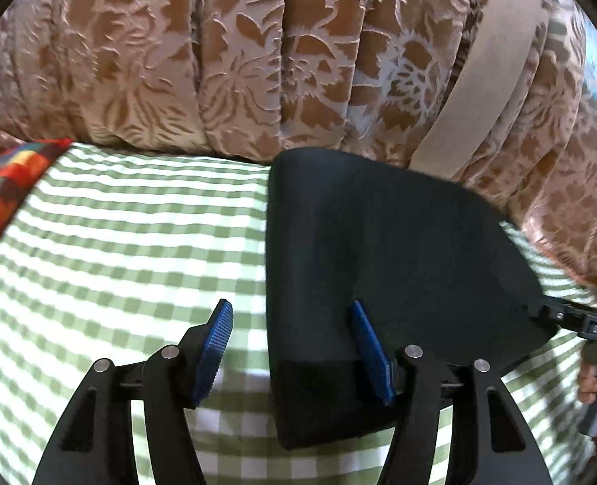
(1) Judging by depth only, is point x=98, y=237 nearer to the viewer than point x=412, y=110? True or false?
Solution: true
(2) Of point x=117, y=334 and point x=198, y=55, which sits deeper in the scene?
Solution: point x=198, y=55
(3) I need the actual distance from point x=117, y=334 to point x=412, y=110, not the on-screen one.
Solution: approximately 38.9 centimetres
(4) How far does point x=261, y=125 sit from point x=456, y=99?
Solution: approximately 25.4 centimetres
